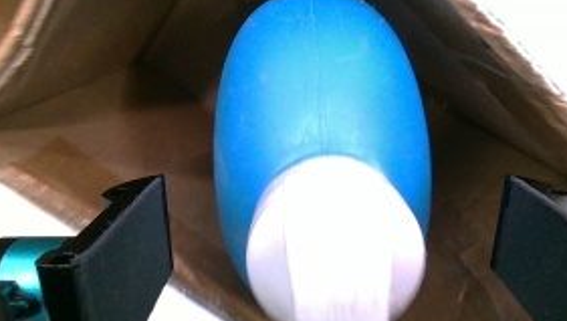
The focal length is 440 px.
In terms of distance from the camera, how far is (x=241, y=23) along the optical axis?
0.25 metres

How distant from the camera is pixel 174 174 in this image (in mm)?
159

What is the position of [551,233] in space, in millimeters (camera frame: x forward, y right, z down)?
(82, 52, 14)

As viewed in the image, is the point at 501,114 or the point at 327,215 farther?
the point at 501,114

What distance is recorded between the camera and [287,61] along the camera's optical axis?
10.3cm

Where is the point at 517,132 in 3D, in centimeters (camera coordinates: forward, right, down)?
(13.9, 7.5, -0.9)

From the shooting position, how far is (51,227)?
11.97 inches

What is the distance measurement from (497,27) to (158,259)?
0.286ft

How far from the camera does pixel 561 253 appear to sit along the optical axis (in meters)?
0.08

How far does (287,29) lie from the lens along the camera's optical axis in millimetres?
110

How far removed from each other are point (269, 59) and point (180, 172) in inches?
2.89

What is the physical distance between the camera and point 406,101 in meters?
0.10

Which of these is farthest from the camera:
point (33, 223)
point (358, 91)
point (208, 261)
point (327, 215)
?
point (33, 223)

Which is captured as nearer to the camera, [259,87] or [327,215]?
[327,215]

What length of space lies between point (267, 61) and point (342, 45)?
18 mm

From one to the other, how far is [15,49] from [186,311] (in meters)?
0.27

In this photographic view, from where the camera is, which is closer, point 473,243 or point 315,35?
point 315,35

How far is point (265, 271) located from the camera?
73mm

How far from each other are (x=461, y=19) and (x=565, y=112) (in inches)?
1.29

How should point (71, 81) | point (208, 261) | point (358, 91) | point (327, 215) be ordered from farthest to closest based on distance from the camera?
point (71, 81), point (208, 261), point (358, 91), point (327, 215)

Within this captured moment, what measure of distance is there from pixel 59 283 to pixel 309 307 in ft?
0.12

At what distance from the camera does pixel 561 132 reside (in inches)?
4.15

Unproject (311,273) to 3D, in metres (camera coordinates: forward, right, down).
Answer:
(0.069, 0.005, 0.018)
